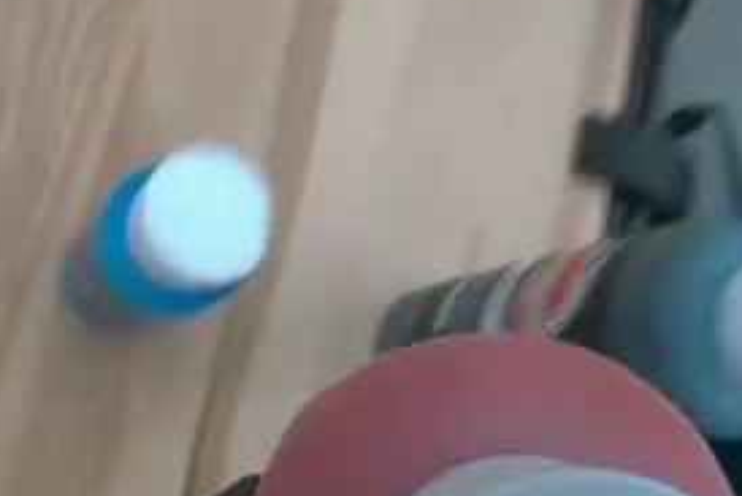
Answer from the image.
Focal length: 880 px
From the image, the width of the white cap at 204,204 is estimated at 2.7 cm.
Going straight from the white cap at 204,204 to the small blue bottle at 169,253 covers 1.2 cm.
